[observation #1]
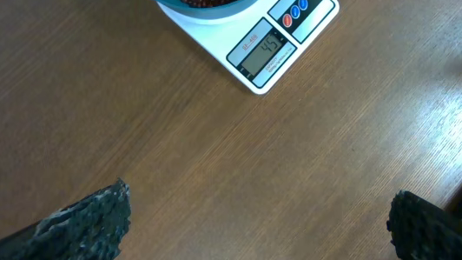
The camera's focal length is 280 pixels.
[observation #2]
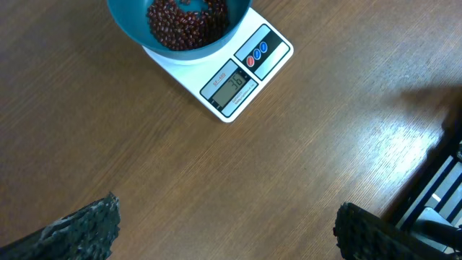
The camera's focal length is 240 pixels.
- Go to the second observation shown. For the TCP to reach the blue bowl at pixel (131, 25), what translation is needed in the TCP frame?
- 122 millimeters left, 62 millimeters up, 240 millimeters forward
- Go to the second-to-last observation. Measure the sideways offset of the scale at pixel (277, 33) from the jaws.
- 15 millimeters right
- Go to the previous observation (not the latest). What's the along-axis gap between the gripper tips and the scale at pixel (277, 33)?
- 267 millimeters
